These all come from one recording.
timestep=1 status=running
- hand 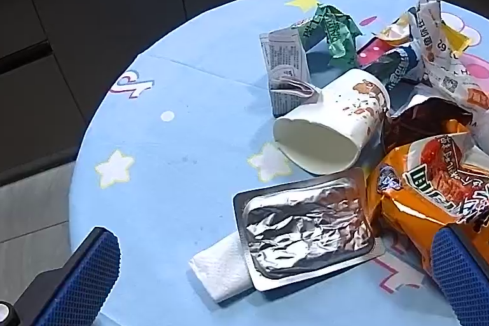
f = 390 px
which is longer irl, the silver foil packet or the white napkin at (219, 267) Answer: the silver foil packet
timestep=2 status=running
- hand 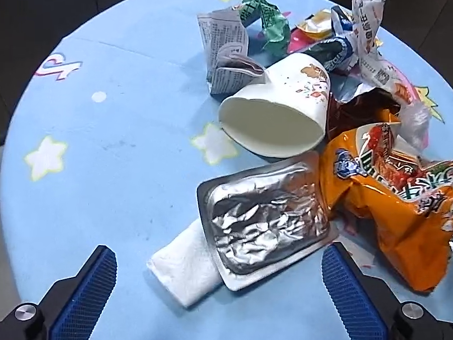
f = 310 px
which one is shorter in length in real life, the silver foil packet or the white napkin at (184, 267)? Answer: the white napkin
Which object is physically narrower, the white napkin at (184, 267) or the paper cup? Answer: the white napkin
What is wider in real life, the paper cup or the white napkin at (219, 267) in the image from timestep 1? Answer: the paper cup
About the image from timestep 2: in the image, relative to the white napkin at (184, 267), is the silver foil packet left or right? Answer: right
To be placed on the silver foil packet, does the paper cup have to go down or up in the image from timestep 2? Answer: down
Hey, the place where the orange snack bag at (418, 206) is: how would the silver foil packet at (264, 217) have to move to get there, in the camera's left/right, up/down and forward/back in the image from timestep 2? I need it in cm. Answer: right 10.3 cm, up 0.6 cm and back 1.6 cm
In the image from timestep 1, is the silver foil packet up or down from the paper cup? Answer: down
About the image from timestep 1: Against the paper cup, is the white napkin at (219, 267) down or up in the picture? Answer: down
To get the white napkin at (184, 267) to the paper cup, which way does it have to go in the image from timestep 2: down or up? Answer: up
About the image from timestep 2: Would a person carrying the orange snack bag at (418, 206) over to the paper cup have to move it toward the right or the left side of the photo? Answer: left
